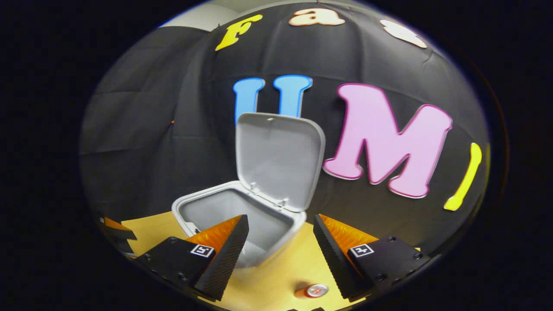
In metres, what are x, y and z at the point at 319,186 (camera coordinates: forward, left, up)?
(0.433, -0.135, -0.101)

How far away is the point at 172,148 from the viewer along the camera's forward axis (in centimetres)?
57.2

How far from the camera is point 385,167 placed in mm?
293

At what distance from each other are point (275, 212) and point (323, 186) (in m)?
0.22

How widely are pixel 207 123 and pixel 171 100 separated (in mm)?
263

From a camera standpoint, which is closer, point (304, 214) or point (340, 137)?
point (304, 214)

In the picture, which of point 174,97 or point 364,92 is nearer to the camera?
point 364,92

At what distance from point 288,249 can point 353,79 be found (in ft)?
2.10

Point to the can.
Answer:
[312, 290]

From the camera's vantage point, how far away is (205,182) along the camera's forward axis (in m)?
0.68

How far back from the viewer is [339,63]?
10.65 inches

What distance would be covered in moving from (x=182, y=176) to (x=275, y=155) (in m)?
0.69

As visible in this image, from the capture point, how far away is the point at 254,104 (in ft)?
1.42

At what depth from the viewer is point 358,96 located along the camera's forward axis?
27.9 cm

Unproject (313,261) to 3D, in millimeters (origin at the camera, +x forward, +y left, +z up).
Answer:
(337, -121, -400)

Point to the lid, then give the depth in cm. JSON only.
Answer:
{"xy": [278, 157], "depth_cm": 24.6}

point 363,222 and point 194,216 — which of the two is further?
point 363,222

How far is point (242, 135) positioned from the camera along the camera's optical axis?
0.27 meters

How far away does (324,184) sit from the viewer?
0.42 m
